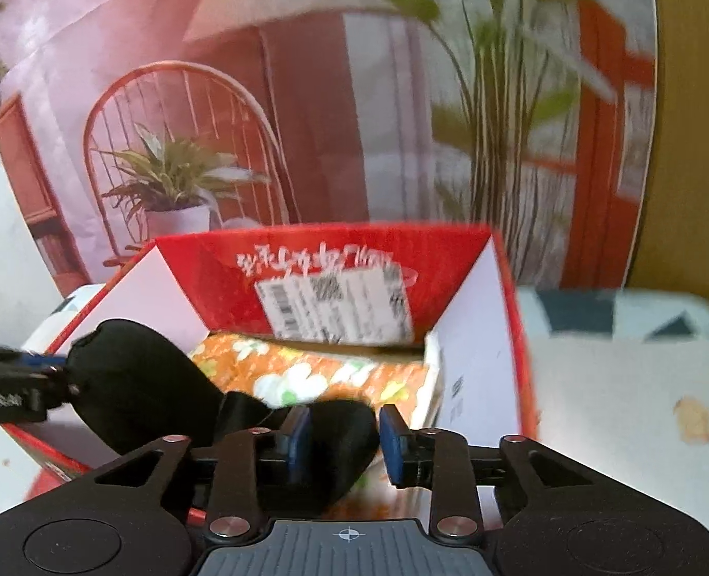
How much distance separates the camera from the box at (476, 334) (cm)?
~22.7cm.

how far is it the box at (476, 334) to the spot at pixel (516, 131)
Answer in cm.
~32.1cm.

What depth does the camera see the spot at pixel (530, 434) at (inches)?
~5.2in.

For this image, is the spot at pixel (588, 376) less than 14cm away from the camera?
No.

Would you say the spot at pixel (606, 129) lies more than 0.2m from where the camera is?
Yes.

